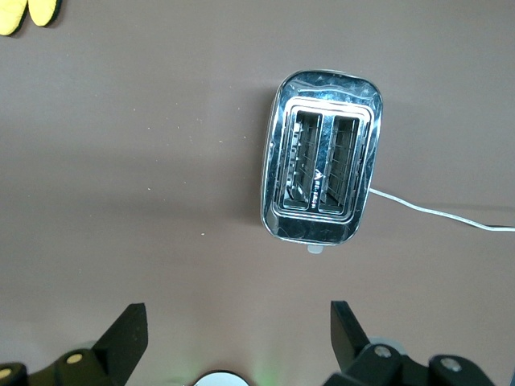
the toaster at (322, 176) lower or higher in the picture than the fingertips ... Higher
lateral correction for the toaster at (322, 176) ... Right
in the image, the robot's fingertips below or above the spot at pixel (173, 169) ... Below
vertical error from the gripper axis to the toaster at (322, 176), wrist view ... 5.2cm up
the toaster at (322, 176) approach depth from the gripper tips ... 29.0cm
